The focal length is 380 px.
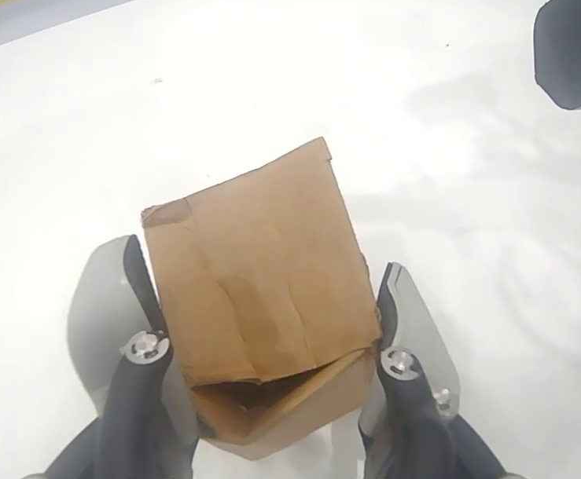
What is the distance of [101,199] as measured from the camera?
0.27 metres

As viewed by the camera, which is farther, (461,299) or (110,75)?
(110,75)

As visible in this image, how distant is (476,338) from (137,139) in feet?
0.92

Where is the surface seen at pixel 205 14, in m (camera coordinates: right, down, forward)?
(-0.089, -0.236, 0.407)

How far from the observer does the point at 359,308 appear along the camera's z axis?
117 mm

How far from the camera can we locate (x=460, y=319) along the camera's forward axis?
194mm

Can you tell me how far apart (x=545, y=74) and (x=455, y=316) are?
12.7 cm

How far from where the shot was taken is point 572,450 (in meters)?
0.15

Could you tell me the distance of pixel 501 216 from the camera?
0.23m

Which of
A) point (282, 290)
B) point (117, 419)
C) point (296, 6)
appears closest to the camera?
point (117, 419)

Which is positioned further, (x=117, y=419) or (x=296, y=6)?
(x=296, y=6)

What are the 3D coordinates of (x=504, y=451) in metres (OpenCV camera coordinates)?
(0.095, 0.093, 0.158)

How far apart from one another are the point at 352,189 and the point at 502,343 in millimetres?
126

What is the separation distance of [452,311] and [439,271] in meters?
0.03

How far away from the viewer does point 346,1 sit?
0.39 meters

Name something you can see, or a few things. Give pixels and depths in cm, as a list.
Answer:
- small brown cardboard carton (253, 228): 14.0 cm

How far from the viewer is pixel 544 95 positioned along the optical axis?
0.931 ft

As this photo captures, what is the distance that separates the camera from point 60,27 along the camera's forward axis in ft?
1.41
